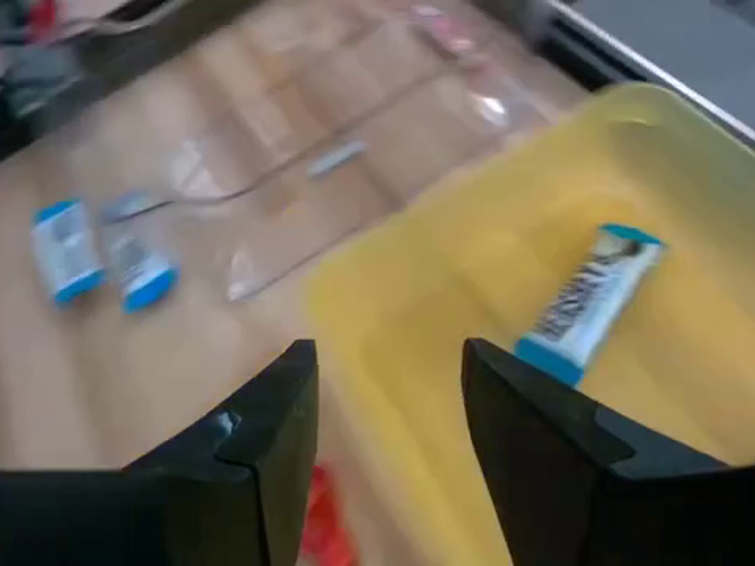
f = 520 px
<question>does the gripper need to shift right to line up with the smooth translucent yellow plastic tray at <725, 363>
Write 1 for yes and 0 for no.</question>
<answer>1</answer>
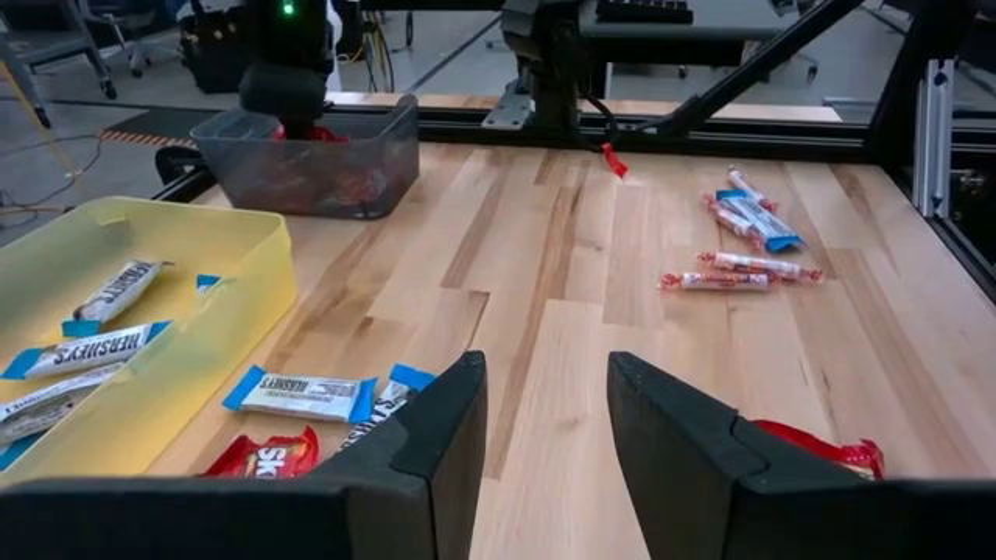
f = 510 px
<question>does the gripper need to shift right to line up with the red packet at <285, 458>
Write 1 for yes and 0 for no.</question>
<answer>0</answer>
